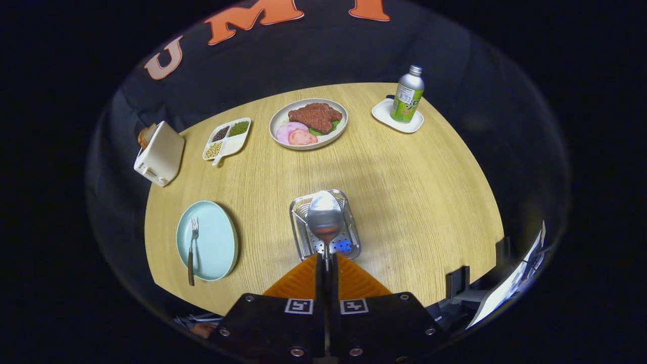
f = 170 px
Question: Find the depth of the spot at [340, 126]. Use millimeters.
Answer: 378 mm.

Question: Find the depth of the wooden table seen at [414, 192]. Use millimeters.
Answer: 306 mm.

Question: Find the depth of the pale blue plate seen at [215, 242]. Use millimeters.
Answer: 286 mm.

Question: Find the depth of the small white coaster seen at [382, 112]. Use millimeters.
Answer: 409 mm.

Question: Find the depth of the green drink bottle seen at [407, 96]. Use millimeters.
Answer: 294 mm.

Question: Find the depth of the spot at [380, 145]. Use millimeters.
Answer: 365 mm.

